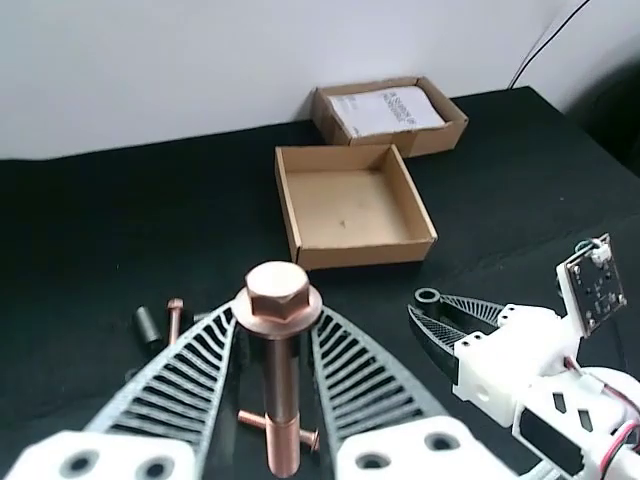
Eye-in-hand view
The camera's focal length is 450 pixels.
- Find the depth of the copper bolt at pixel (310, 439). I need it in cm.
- 37.2 centimetres
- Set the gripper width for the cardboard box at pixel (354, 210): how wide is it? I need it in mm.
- 164 millimetres
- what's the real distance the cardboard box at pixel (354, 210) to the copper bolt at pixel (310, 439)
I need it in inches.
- 10.6 inches
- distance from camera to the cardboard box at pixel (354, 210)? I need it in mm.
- 549 millimetres
